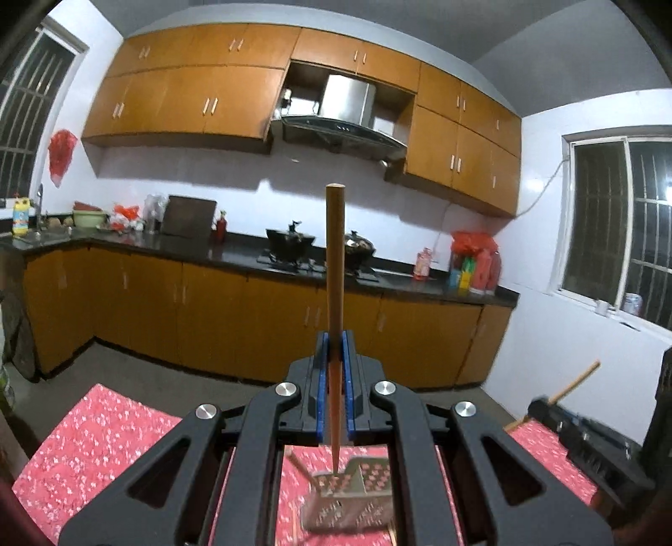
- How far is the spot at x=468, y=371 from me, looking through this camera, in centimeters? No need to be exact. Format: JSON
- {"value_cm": 172}
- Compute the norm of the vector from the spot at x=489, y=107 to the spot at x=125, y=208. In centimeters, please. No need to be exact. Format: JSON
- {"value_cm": 306}
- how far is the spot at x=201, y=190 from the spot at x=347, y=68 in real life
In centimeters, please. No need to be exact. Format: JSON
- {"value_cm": 135}
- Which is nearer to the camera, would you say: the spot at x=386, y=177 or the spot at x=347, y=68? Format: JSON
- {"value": "spot at x=347, y=68"}
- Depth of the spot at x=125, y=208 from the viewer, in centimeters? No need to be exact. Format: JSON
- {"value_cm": 148}
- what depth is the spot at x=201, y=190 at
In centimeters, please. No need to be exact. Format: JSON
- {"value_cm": 167}
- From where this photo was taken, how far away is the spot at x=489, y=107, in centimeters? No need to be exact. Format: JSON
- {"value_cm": 155}
